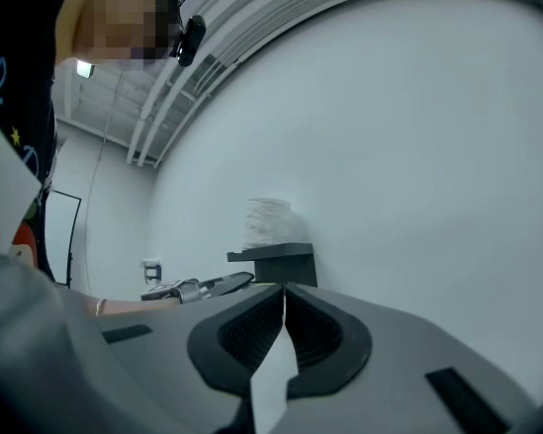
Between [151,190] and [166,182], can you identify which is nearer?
[166,182]

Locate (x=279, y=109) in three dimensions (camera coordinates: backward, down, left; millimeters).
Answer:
(-473, -397, -23)

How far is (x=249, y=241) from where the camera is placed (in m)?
0.286

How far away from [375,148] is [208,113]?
1363 mm

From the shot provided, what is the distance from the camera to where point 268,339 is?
0.084 m

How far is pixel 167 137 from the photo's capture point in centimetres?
177.6

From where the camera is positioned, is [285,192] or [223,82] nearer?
[285,192]

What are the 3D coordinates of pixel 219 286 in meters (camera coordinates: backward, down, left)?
(-0.228, 0.112, 0.086)

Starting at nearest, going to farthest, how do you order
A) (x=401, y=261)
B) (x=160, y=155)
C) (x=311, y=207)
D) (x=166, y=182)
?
(x=401, y=261) → (x=311, y=207) → (x=166, y=182) → (x=160, y=155)

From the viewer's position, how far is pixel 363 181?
0.840ft

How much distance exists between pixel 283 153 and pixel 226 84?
1.261m

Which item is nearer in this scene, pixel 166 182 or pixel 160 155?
pixel 166 182

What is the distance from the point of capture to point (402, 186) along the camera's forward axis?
20.8 centimetres

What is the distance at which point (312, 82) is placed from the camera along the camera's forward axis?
1.325 feet

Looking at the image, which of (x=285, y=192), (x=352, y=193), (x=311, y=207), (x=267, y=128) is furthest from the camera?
(x=267, y=128)

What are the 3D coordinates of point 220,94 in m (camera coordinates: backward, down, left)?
(-1.056, -1.068, 0.476)

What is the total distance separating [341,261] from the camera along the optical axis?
0.844 ft

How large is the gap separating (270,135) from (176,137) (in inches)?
71.81

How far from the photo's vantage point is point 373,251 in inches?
8.84

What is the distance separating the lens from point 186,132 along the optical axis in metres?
1.418

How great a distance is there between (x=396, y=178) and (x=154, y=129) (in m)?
2.201

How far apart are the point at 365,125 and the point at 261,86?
64.4 centimetres

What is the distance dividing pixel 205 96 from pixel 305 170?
58.86 inches
